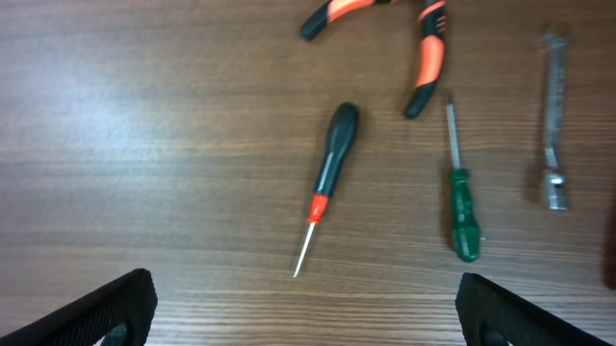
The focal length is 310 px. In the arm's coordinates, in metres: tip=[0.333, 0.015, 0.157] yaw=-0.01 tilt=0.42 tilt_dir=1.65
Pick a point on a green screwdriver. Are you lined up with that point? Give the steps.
Green screwdriver: pixel (467, 236)
Spot straight below the gripper: (314, 214)
Gap right in the image ≈ 0.118 m
Gap up in the image ≈ -0.016 m
Image right, in the arm's axes = (cos(yaw), sin(yaw)) = (cos(-0.01), sin(-0.01)) = (1.000, -0.010)
Image up, in the arm's axes = (-sin(yaw), cos(yaw)) = (0.010, 1.000)
Move = gap right × image right + gap up × image up = 0.118 × (1.000, -0.010) + (-0.016) × (0.010, 1.000) = (0.118, -0.017) m
Goal = tip + move = (0.333, 0.015) + (0.118, -0.017) = (0.451, -0.002) m
Length of the move = √(0.118² + (-0.017)²) = 0.119 m
Lined up (within 0.02 m)? 0.119 ≥ 0.02, so no
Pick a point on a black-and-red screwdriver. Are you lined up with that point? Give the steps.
Black-and-red screwdriver: pixel (345, 120)
Spot straight below the gripper: (314, 214)
Gap right in the image ≈ 0.024 m
Gap up in the image ≈ 0.074 m
Image right, in the arm's axes = (cos(yaw), sin(yaw)) = (cos(-0.01), sin(-0.01)) = (1.000, -0.010)
Image up, in the arm's axes = (-sin(yaw), cos(yaw)) = (0.010, 1.000)
Move = gap right × image right + gap up × image up = 0.024 × (1.000, -0.010) + 0.074 × (0.010, 1.000) = (0.025, 0.074) m
Goal = tip + move = (0.333, 0.015) + (0.025, 0.074) = (0.358, 0.089) m
Length of the move = √(0.025² + 0.074²) = 0.078 m
Lined up (within 0.02 m)? 0.078 ≥ 0.02, so no
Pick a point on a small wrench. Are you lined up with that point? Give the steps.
Small wrench: pixel (556, 41)
Spot straight below the gripper: (314, 214)
Gap right in the image ≈ 0.194 m
Gap up in the image ≈ 0.139 m
Image right, in the arm's axes = (cos(yaw), sin(yaw)) = (cos(-0.01), sin(-0.01)) = (1.000, -0.010)
Image up, in the arm's axes = (-sin(yaw), cos(yaw)) = (0.010, 1.000)
Move = gap right × image right + gap up × image up = 0.194 × (1.000, -0.010) + 0.139 × (0.010, 1.000) = (0.195, 0.137) m
Goal = tip + move = (0.333, 0.015) + (0.195, 0.137) = (0.528, 0.152) m
Length of the move = √(0.195² + 0.137²) = 0.238 m
Lined up (within 0.02 m)? 0.238 ≥ 0.02, so no
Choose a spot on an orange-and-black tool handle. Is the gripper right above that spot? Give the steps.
Orange-and-black tool handle: pixel (433, 17)
Spot straight below the gripper: (314, 214)
Gap right in the image ≈ 0.092 m
Gap up in the image ≈ 0.153 m
Image right, in the arm's axes = (cos(yaw), sin(yaw)) = (cos(-0.01), sin(-0.01)) = (1.000, -0.010)
Image up, in the arm's axes = (-sin(yaw), cos(yaw)) = (0.010, 1.000)
Move = gap right × image right + gap up × image up = 0.092 × (1.000, -0.010) + 0.153 × (0.010, 1.000) = (0.094, 0.152) m
Goal = tip + move = (0.333, 0.015) + (0.094, 0.152) = (0.427, 0.167) m
Length of the move = √(0.094² + 0.152²) = 0.179 m
Lined up (within 0.02 m)? 0.179 ≥ 0.02, so no
